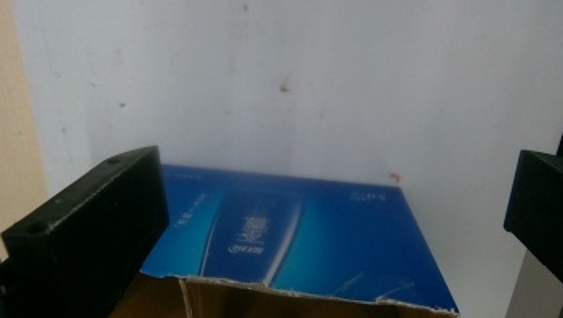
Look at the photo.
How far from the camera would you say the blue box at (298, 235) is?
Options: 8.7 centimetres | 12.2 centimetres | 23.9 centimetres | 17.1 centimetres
23.9 centimetres

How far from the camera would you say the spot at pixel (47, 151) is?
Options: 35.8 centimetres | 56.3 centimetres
35.8 centimetres

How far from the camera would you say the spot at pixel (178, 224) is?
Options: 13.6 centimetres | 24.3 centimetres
24.3 centimetres

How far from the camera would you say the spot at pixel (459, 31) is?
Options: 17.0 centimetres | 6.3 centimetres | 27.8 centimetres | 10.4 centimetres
27.8 centimetres

